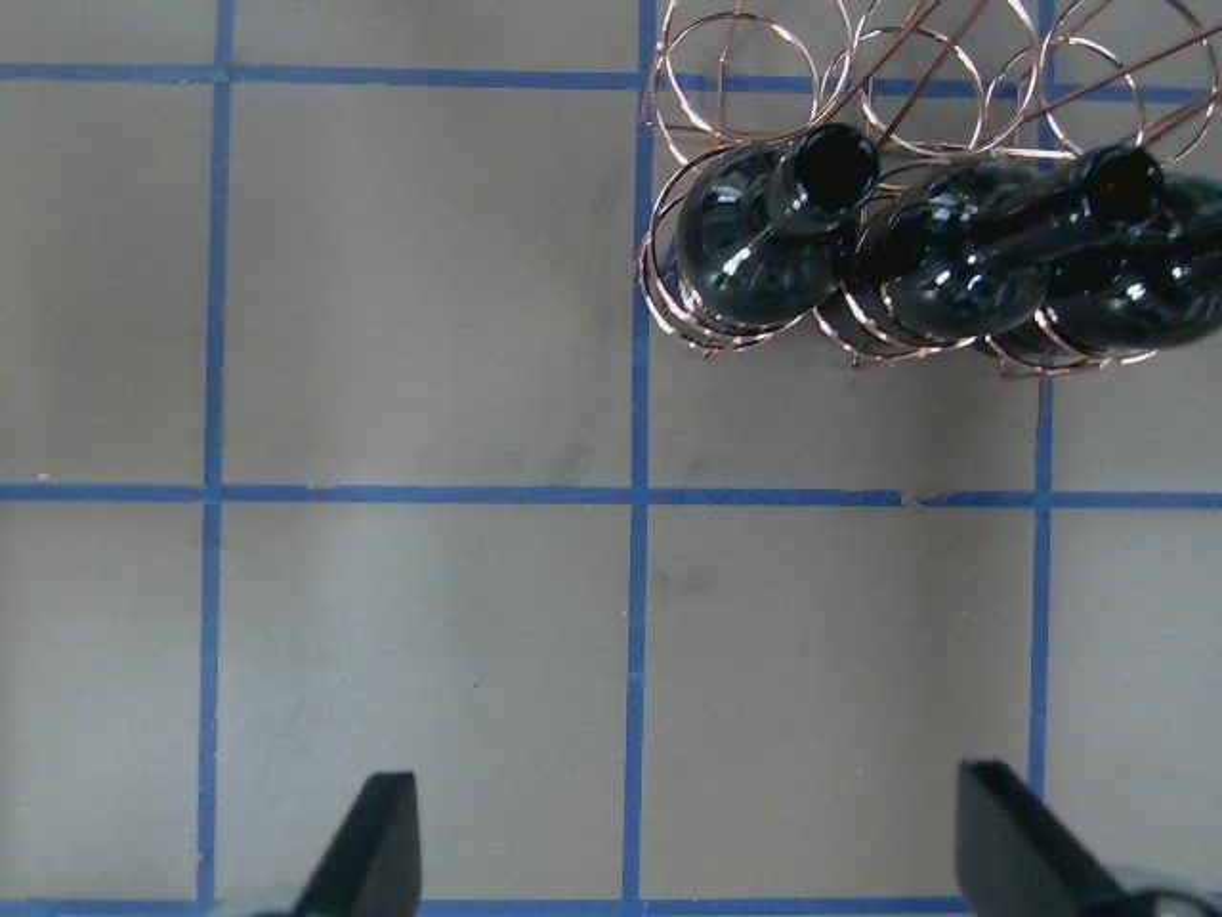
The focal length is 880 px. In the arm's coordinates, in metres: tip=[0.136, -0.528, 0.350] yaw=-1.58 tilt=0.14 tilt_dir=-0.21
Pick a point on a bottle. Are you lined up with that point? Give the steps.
Bottle: at (791, 211)
Going straight down, the gripper lands at: (622, 583)
Gap right in the picture ≈ 0.046 m
Gap up in the picture ≈ 0.138 m
Picture right, in the arm's axes = (cos(yaw), sin(yaw)) = (cos(-1.58), sin(-1.58)) = (-0.009, -1.000)
Picture up, in the arm's axes = (-sin(yaw), cos(yaw)) = (1.000, -0.009)
Move = gap right × picture right + gap up × picture up = 0.046 × (-0.009, -1.000) + 0.138 × (1.000, -0.009) = (0.138, -0.047) m
New position = tip + move = (0.136, -0.528) + (0.138, -0.047) = (0.274, -0.575) m
Distance to move = √(0.138² + (-0.047)²) = 0.146 m
Lined up (within 0.02 m)? 0.146 ≥ 0.02, so no
